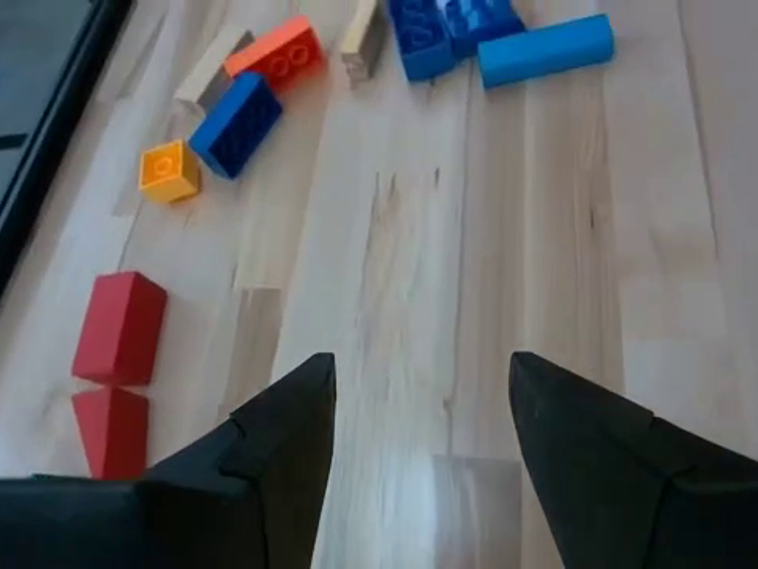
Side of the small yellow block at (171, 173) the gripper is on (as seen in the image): right
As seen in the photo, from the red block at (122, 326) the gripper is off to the right.
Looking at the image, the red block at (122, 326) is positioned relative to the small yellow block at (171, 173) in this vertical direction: down.
